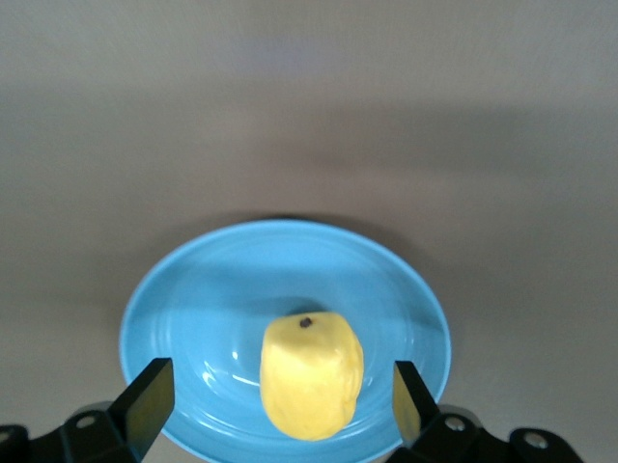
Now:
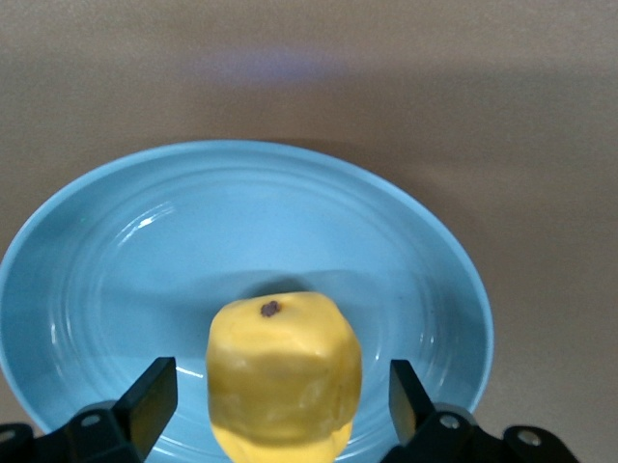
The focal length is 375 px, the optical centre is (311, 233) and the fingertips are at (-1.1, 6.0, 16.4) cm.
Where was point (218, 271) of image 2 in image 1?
[267, 297]
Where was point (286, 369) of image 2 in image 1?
[316, 362]
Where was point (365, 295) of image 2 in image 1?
[365, 312]
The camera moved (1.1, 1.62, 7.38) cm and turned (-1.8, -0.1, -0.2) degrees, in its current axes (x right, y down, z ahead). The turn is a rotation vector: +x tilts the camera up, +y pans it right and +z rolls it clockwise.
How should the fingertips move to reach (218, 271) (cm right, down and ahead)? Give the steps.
Same point in image 1: (267, 297)
Lens distortion: small
With the camera's turn undone = (267, 297) rotated by (1.8, 0.1, 0.2) degrees = (268, 285)
Parallax in x = 268 - 218 = 50 px
Pixels from centre = 268 - 311 = -43 px
Depth = (focal length · move right - pixels from centre · move ahead) / parallax = (375 · 1.1 - (-43) · 7.38) / 50 = (412.5 - (-317.34)) / 50 = 729.84 / 50 = 14.6 cm
Right of the camera = (x - centre x) · depth / focal length = (218 - 311) · 14.6 / 375 = -3.6 cm
Down from the camera = (y - centre y) · depth / focal length = (271 - 233) · 14.6 / 375 = 1.5 cm
From the fingertips = (right, down, depth) - fingertips = (-3.6, 1.5, 14.6) - (-1.1, 6.0, 16.4) = (-2.5, -4.5, -1.8) cm
Between the fingers? no
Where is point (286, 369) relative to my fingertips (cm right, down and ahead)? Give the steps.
Same point in image 1: (316, 362)
Lens distortion: small
With the camera's turn undone = (316, 362) rotated by (1.8, 0.1, 0.2) degrees = (316, 349)
Parallax in x = 316 - 286 = 30 px
Pixels from centre = 316 - 311 = 5 px
Depth = (focal length · move right - pixels from centre · move ahead) / parallax = (375 · 1.1 - 5 · 7.38) / 30 = (412.5 - 36.9) / 30 = 375.6 / 30 = 12.5 cm
Right of the camera = (x - centre x) · depth / focal length = (286 - 311) · 12.5 / 375 = -0.8 cm
Down from the camera = (y - centre y) · depth / focal length = (369 - 233) · 12.5 / 375 = 4.5 cm
From the fingertips = (right, down, depth) - fingertips = (-0.8, 4.5, 12.5) - (-1.1, 6.0, 16.4) = (0.3, -1.5, -3.9) cm
Between the fingers? no
